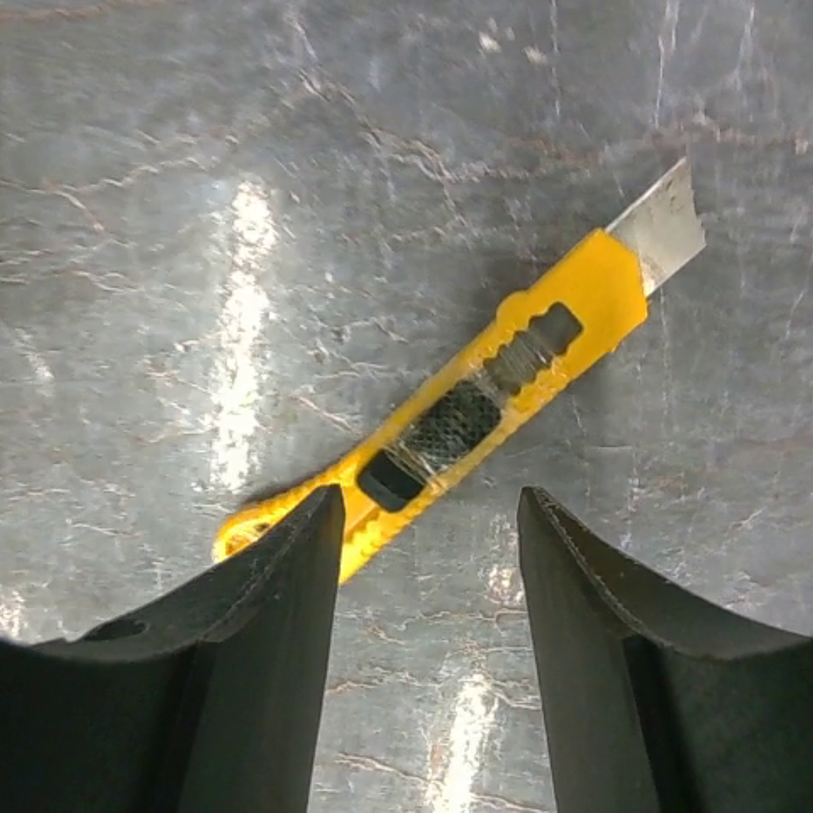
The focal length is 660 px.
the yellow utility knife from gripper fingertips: 4.7 cm
